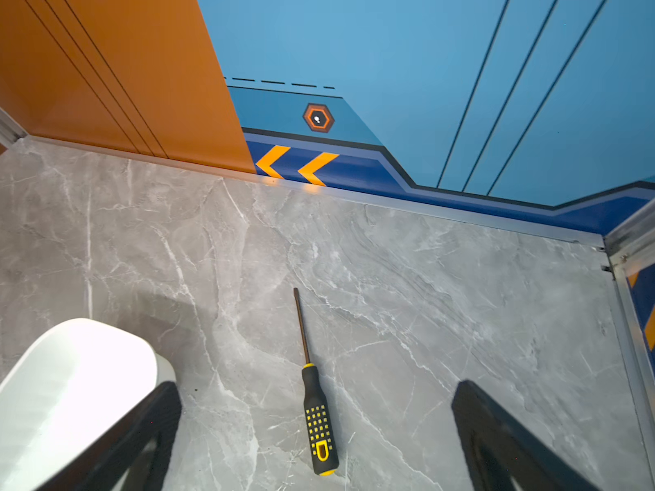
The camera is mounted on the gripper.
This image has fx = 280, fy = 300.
Give an estimate of the distance between the surface at (x=41, y=66) and the handle located at (x=316, y=408). Measure in centimetres. Digits only.
Answer: 67.7
Give an estimate of the distance between the surface at (x=613, y=227) and the surface at (x=484, y=268). Measure in centimetres. Digits only.
Answer: 20.9
Give an estimate of the distance between the surface at (x=385, y=338) and the surface at (x=537, y=268). Measure in centimetres. Digits only.
Answer: 22.9
Give an estimate of the distance between the surface at (x=500, y=442) and the surface at (x=536, y=244). Measure in centimetres. Digits only.
Answer: 40.8
Need to know the nearer one: the handle located at (x=316, y=408) or the surface at (x=537, y=268).
Answer: handle located at (x=316, y=408)
What depth does the camera see the surface at (x=613, y=227) at (centimetres)? Digits only.
Answer: 40.6
